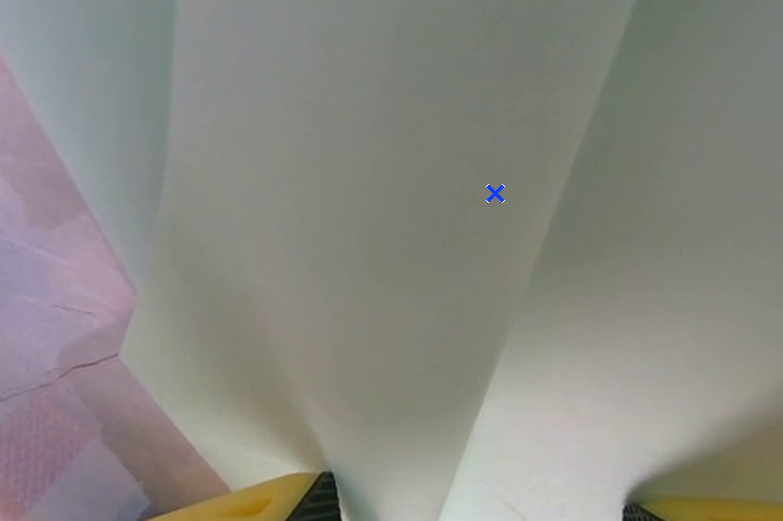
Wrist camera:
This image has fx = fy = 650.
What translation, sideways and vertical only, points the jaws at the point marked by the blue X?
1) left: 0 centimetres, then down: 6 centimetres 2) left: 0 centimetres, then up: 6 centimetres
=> 2
